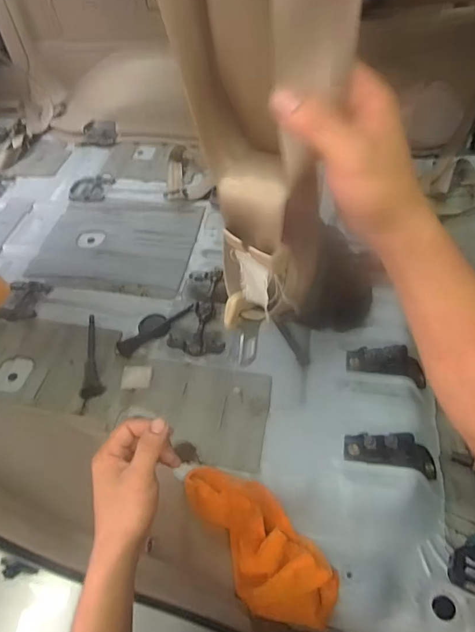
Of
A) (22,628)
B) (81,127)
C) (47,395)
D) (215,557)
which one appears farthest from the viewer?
(81,127)

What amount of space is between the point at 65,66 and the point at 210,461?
1477mm

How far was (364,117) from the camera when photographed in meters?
0.285

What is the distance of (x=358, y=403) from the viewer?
2.917 feet

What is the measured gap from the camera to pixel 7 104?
1.737m

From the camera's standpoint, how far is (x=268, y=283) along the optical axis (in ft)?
1.152

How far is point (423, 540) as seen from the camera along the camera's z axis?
2.738 ft

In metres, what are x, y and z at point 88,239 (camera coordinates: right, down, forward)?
(-0.401, -0.207, 1.236)

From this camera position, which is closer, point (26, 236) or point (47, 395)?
point (47, 395)

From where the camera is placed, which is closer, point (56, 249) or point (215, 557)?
point (215, 557)

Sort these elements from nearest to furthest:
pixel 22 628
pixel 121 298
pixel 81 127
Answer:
1. pixel 22 628
2. pixel 121 298
3. pixel 81 127

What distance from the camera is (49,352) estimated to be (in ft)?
3.285

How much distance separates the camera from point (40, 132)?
1.617 meters

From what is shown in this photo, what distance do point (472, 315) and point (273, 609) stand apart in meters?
0.621

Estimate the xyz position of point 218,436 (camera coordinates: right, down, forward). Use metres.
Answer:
(-0.036, 0.231, 0.878)

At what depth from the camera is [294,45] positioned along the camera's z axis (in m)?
0.276

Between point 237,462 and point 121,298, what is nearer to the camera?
point 237,462

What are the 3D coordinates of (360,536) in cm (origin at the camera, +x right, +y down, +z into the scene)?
(21.6, 39.0, 81.1)

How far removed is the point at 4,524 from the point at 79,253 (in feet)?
2.816

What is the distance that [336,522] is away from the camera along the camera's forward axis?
814 mm

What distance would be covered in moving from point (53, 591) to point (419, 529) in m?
0.624

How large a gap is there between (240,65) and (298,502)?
73.5 cm

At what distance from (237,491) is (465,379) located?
22.51 inches
